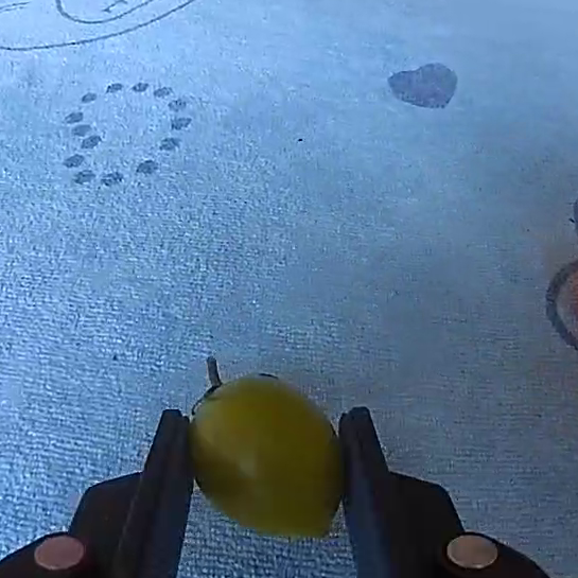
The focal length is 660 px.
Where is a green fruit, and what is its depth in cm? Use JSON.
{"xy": [262, 450], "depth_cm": 10.8}
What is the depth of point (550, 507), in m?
0.143
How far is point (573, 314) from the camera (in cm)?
18.6
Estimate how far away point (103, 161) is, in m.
0.233
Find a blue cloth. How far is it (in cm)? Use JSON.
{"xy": [80, 168], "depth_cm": 23.1}
